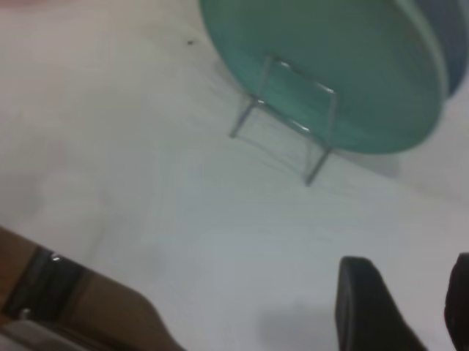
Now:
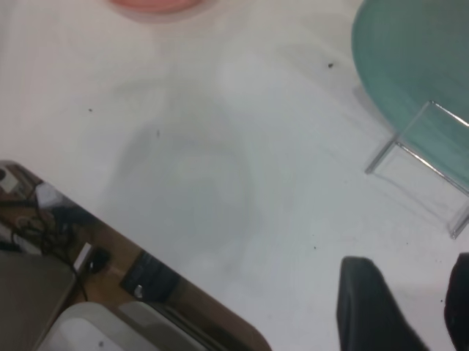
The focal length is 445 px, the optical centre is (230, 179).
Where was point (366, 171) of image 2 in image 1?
[231, 135]
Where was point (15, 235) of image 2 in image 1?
out of view
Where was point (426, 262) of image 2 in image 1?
[288, 208]
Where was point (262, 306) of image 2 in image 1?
[146, 273]
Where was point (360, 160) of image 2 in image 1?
[225, 126]
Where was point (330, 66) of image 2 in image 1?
[188, 43]
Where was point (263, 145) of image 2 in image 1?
[133, 120]
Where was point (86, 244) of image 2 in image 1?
out of view
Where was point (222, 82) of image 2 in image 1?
[85, 62]
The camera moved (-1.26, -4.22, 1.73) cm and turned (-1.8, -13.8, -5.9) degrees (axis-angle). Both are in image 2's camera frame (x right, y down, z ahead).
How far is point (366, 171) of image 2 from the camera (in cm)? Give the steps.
Same point in image 1: (231, 135)
Lens distortion: small
With the camera's turn undone = (231, 135) rotated by (1.8, 13.8, 5.9) degrees = (346, 125)
Shift in y = 125 - 171 = -46 px
Pixels from centre = 125 - 179 = -54 px
Depth = (focal length * move down - pixels from centre * move ahead) / shift = (445 * (-4.22) - (-54) * 1.73) / (-46) = (-1877.9 - (-93.42)) / (-46) = -1784.48 / (-46) = 38.8 cm
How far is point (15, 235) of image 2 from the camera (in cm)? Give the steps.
Same point in image 1: out of view, so can't triangulate
Depth ≈ 144.7 cm
